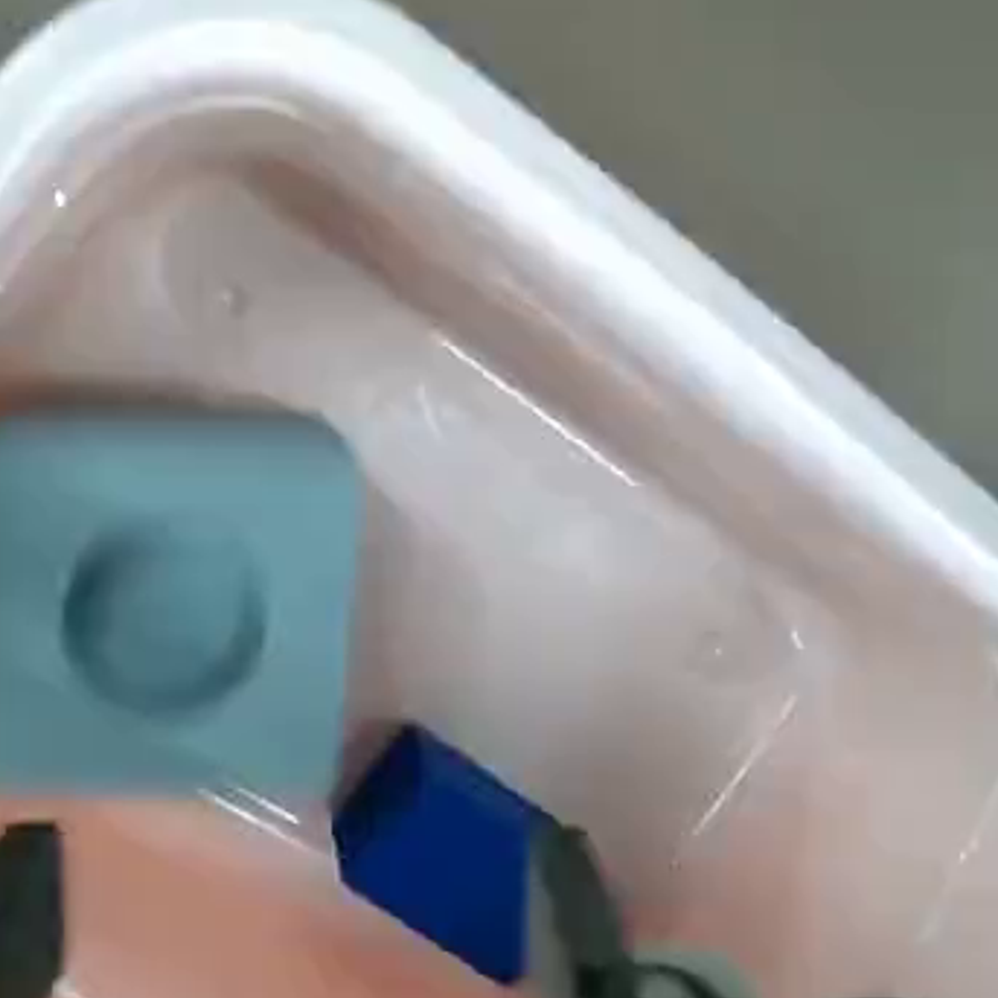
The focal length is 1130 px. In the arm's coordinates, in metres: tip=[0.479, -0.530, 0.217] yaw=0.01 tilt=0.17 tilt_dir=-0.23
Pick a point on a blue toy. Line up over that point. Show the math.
Blue toy: at (443, 851)
Going straight down, the gripper lands at: (245, 590)
Error right in the image ≈ 0.062 m
Error up in the image ≈ -0.094 m
Image right, in the arm's axes = (cos(yaw), sin(yaw)) = (cos(0.01), sin(0.01)) = (1.000, 0.010)
Image up, in the arm's axes = (-sin(yaw), cos(yaw)) = (-0.010, 1.000)
Move = error right × image right + error up × image up = 0.062 × (1.000, 0.010) + (-0.094) × (-0.010, 1.000) = (0.063, -0.093) m
New position = tip + move = (0.479, -0.530) + (0.063, -0.093) = (0.542, -0.623) m
Distance to move = √(0.063² + (-0.093)²) = 0.112 m
Lined up to begin with (within 0.02 m)? 0.112 ≥ 0.02, so no
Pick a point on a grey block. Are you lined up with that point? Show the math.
Grey block: at (167, 606)
Going straight down, the gripper lands at: (245, 590)
Error right in the image ≈ -0.022 m
Error up in the image ≈ -0.004 m
Image right, in the arm's axes = (cos(yaw), sin(yaw)) = (cos(0.01), sin(0.01)) = (1.000, 0.010)
Image up, in the arm's axes = (-sin(yaw), cos(yaw)) = (-0.010, 1.000)
Move = error right × image right + error up × image up = -0.022 × (1.000, 0.010) + (-0.004) × (-0.010, 1.000) = (-0.022, -0.004) m
New position = tip + move = (0.479, -0.530) + (-0.022, -0.004) = (0.457, -0.534) m
Distance to move = √((-0.022)² + (-0.004)²) = 0.022 m
Lined up (within 0.02 m)? 0.022 ≥ 0.02, so no
